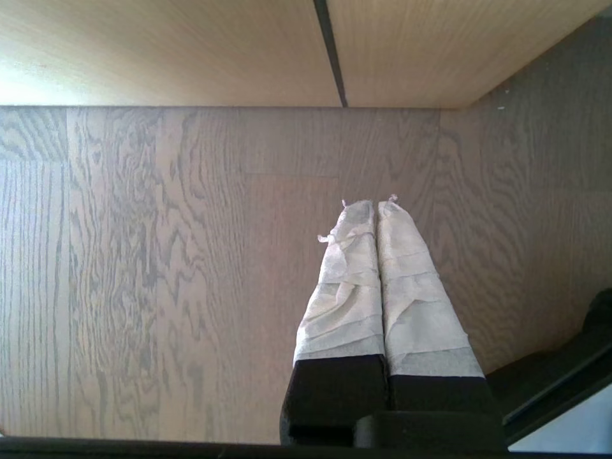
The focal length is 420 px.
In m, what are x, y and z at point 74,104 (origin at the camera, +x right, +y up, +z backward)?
(-0.312, 0.168, -0.575)

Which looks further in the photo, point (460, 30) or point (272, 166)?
point (272, 166)

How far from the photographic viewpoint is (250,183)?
1.918ft

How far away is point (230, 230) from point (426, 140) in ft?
0.984

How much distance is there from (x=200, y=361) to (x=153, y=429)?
143 millimetres

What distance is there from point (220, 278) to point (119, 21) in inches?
15.41

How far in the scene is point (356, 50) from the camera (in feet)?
1.017

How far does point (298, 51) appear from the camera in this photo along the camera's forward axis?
319mm

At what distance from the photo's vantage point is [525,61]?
31.7 cm

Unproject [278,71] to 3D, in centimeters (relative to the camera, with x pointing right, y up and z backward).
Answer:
(-2.4, 14.2, -37.2)

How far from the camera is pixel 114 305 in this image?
631 millimetres

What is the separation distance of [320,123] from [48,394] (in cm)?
59.3

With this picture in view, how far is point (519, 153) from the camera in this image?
53.5 cm

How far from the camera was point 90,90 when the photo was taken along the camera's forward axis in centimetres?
47.9

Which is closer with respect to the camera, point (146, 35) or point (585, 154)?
point (146, 35)

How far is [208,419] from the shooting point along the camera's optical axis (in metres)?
0.632

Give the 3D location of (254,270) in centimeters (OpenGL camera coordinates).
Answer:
(-7.4, -5.9, -59.7)

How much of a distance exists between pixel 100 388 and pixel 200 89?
19.21 inches

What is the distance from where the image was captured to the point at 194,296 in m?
0.613

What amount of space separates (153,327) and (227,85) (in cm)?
38.3

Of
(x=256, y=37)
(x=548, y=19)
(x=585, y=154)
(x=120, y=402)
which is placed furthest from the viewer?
(x=120, y=402)

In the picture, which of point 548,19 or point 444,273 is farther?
point 444,273

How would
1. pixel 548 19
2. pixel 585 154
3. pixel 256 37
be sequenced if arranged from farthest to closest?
pixel 585 154 → pixel 256 37 → pixel 548 19
